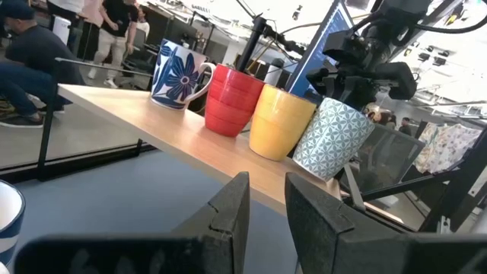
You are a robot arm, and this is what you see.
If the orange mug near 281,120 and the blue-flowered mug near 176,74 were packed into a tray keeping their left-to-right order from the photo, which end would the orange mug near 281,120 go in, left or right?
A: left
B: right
B

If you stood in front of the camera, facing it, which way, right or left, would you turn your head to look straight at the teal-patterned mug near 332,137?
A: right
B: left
B

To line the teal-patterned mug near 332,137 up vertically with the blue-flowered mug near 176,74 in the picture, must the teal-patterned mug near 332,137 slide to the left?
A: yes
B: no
A

